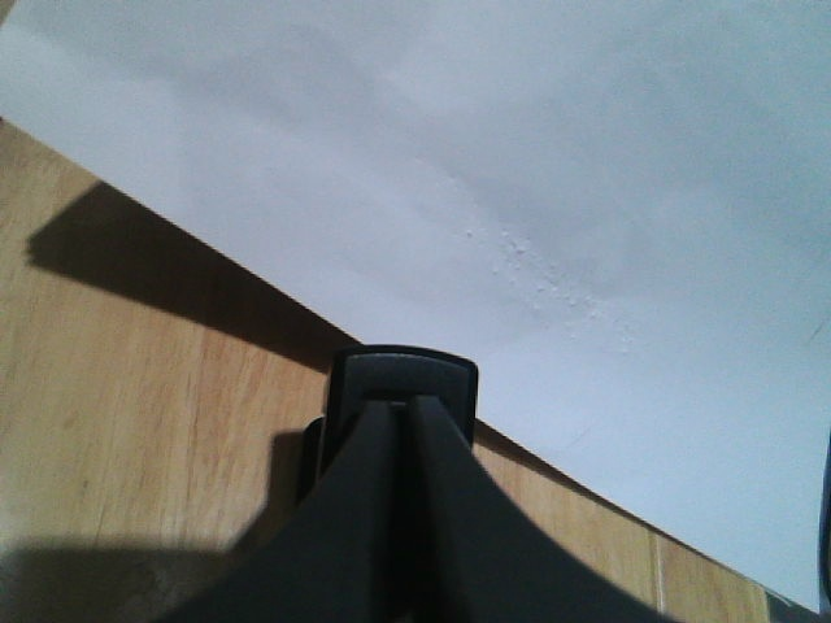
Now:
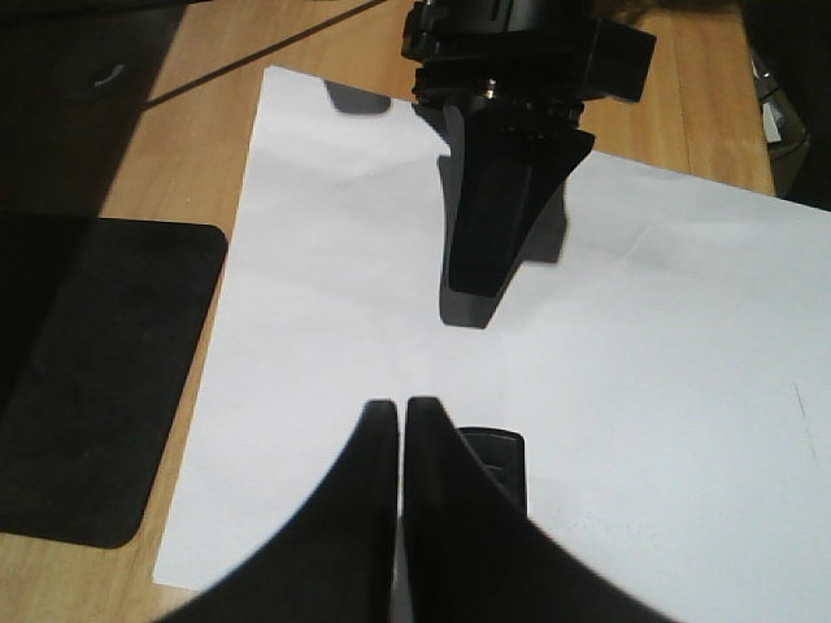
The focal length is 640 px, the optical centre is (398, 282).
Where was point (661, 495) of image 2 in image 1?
[585, 468]
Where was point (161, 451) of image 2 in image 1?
out of view
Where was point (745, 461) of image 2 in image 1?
[677, 434]
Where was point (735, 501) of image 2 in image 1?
[665, 481]
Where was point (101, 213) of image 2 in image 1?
out of view
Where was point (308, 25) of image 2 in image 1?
out of view
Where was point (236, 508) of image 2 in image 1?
out of view
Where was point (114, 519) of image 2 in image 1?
out of view
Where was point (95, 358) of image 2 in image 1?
out of view
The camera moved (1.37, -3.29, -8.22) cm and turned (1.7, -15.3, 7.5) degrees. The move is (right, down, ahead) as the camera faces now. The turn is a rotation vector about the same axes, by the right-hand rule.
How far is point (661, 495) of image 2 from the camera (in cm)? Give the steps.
In image 1: (585, 468)
Lens distortion: small
Corrected for the turn = (585, 468) rotated by (-1.7, 15.3, -7.5) degrees = (823, 473)
Disparity in x = 823 − 661 = 162 px
Pixels from centre = 823 − 398 = 425 px
Depth = (focal length × move right − pixels from centre × move ahead) / disparity = (640 × 1.37 − 425 × (-8.22)) / 162 = (876.8 − (-3493.5)) / 162 = 4370.3 / 162 = 27.0 cm
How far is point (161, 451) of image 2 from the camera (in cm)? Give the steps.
In image 1: out of view, so can't triangulate
Estimated depth ≈ 28.9 cm
